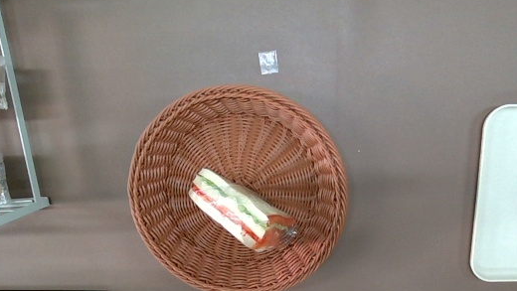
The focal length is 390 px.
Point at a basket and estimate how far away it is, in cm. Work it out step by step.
Pixel: (247, 132)
Endpoints: (128, 191), (346, 191)
Size in the image = 346 - 128 = 218 px
Actual size ~ 29.3 cm
Depth = focal length * actual size / size in the image = 390 * 29.3 / 218 = 52.4 cm
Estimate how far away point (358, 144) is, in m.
0.552
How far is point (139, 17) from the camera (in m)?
0.520
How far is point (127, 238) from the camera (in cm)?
59.3
